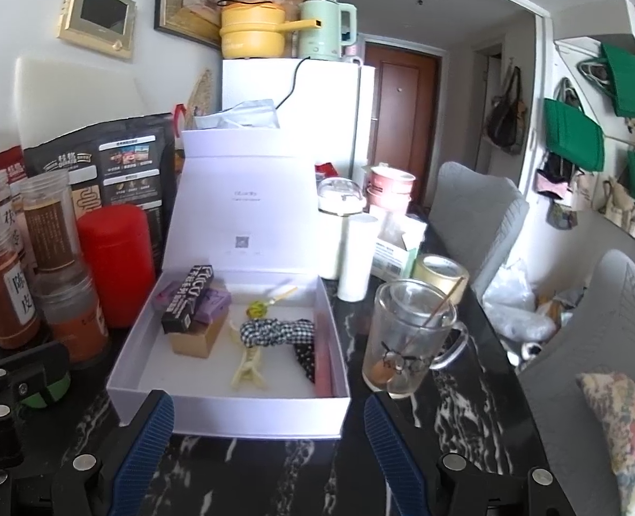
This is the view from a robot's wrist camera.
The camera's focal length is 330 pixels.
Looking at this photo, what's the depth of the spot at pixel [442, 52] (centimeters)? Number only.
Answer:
310.4
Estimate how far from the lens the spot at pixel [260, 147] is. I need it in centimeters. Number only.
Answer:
53.7
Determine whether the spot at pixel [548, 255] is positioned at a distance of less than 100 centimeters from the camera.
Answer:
No.
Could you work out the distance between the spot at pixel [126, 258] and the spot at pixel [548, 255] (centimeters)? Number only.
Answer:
233.6
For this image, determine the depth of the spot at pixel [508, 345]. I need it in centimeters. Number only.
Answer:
153.3
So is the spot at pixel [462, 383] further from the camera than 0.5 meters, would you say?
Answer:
No.
